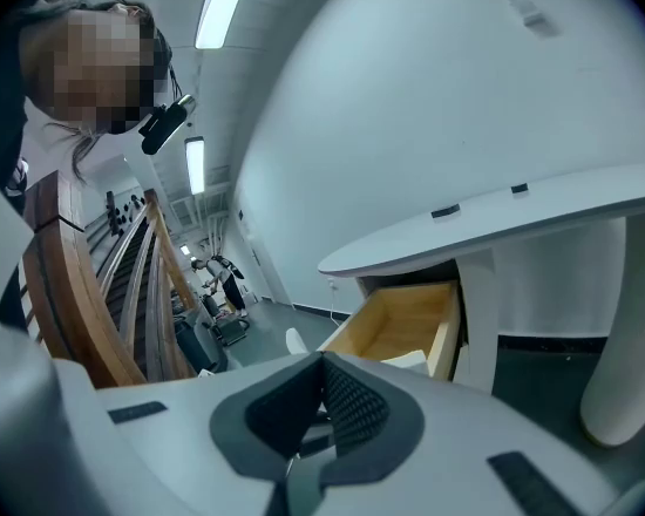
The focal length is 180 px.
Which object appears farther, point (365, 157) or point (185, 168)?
point (185, 168)

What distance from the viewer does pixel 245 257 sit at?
3934 mm

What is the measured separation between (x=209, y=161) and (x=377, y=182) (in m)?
2.796

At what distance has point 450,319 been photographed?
26.3 centimetres

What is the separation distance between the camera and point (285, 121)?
1266 mm

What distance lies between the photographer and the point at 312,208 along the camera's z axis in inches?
57.24

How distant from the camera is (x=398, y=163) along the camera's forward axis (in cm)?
78.3

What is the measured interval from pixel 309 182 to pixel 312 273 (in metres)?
0.933

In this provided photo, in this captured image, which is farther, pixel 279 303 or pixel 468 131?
pixel 279 303

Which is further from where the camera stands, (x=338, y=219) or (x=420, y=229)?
(x=338, y=219)

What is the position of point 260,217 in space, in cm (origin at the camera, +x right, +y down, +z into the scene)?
(-85.8, -56.8, 237.7)

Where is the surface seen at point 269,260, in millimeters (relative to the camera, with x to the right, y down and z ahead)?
(-857, 45, 2781)

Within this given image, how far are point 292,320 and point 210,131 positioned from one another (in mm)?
2796

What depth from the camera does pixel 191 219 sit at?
11.638 ft

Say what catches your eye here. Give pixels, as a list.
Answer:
- open drawer (408, 319)

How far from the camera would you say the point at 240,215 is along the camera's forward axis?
3.098 metres

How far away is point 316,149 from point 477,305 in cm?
128.2

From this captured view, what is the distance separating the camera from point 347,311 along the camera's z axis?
1.667 metres
